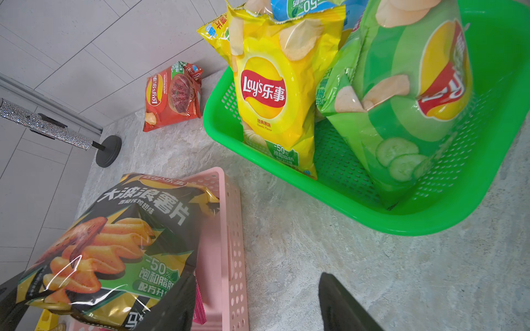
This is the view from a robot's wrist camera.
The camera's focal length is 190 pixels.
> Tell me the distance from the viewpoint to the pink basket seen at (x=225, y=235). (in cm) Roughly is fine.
26
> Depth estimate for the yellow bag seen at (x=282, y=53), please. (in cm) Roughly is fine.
20
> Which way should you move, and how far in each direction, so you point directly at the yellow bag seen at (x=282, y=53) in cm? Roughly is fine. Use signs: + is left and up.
(-2, 11)
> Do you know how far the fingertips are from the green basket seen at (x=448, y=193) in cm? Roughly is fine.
19
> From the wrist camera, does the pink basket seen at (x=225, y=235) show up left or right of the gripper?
left
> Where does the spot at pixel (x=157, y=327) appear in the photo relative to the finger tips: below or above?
below
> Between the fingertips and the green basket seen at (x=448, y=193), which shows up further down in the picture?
the fingertips
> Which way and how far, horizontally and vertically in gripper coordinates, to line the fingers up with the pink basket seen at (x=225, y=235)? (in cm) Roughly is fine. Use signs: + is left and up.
(5, -10)
